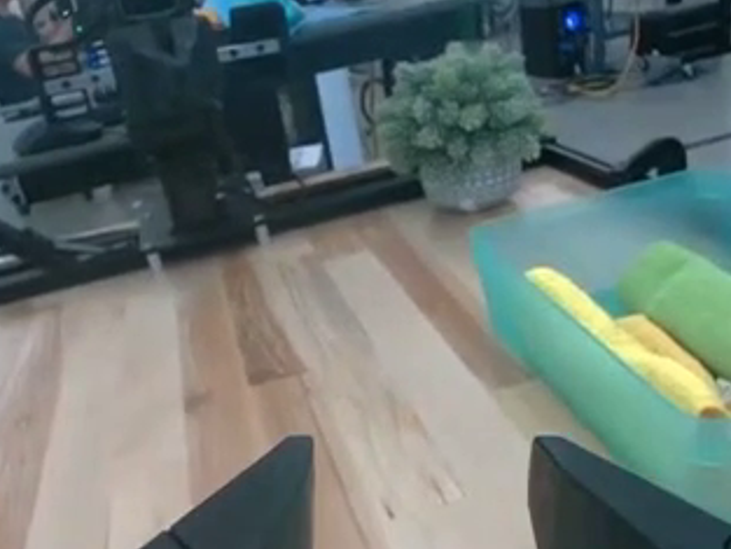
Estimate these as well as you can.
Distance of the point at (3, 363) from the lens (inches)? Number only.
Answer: 22.9
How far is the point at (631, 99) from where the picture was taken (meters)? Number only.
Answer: 4.109
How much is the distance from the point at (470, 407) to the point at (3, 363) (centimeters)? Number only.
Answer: 37.6
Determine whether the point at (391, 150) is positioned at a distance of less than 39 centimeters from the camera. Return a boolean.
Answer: false
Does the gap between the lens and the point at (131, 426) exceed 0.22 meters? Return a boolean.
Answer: true
